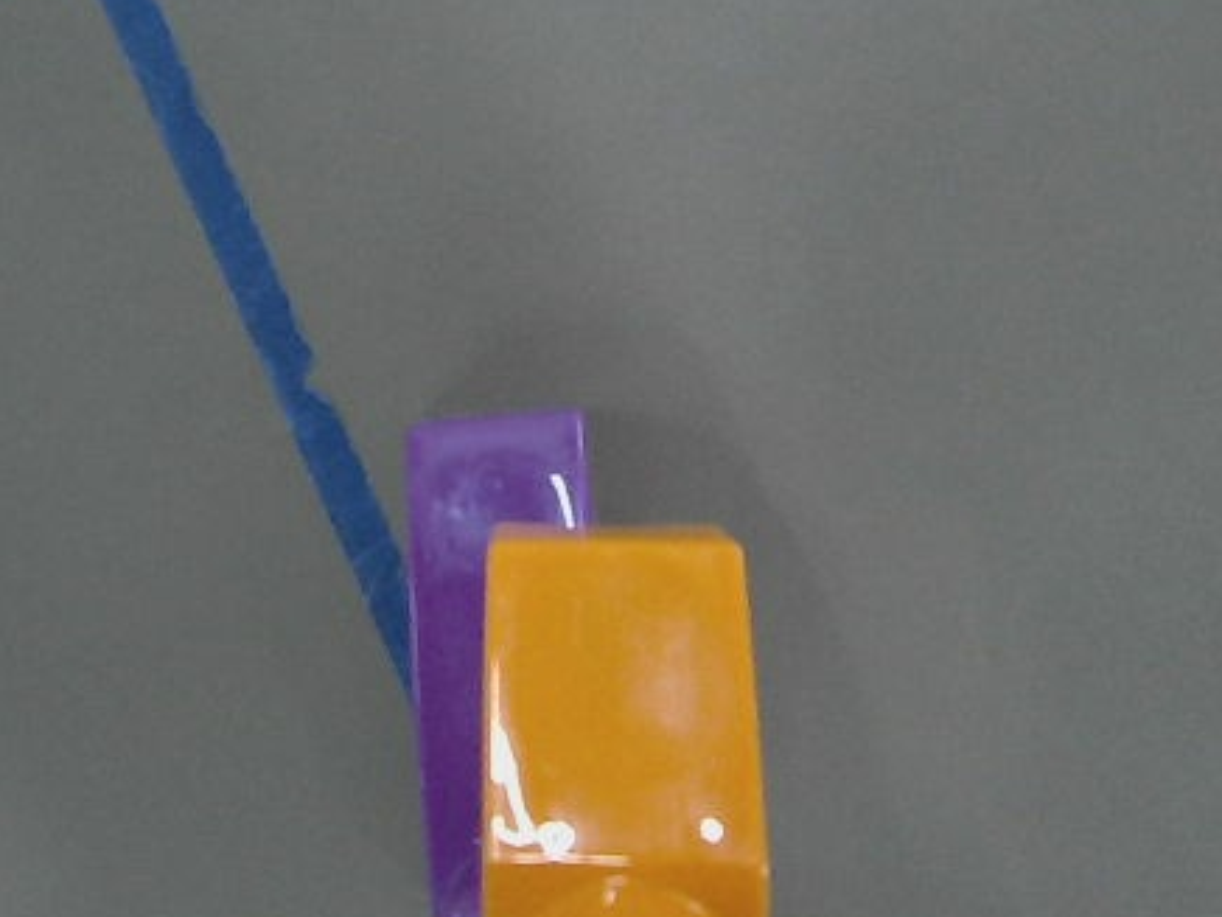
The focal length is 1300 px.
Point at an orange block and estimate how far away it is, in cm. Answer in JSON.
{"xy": [626, 806], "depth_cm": 14.3}
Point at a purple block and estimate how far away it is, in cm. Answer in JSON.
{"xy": [483, 472], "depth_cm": 21.5}
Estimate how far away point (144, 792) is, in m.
0.245
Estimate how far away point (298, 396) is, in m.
0.244
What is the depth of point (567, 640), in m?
0.152
